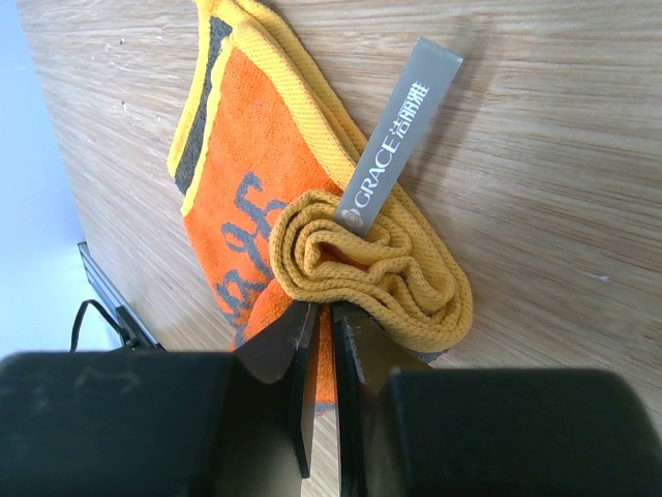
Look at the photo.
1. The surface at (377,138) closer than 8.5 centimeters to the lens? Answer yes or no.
No.
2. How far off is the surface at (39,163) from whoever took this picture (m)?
0.609 meters.
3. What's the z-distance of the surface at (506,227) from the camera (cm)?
10.8 centimeters.
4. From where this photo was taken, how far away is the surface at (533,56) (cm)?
9.1 centimeters.
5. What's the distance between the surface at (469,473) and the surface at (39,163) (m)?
0.752 meters.
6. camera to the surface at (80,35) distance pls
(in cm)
33.5 centimeters.
